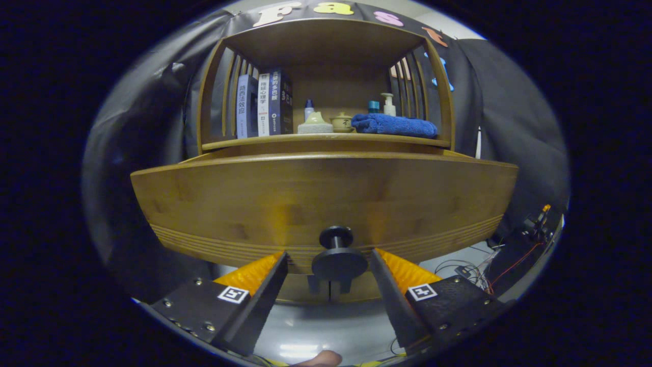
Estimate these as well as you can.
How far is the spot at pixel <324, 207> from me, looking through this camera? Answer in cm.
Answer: ~12.7 centimeters
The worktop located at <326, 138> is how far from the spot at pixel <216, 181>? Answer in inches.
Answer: ~8.3 inches
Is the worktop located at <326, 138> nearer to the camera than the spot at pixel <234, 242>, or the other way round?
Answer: the spot at pixel <234, 242>
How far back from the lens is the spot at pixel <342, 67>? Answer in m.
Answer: ~0.498 meters
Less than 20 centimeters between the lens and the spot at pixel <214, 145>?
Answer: no
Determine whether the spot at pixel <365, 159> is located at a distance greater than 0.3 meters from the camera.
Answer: no
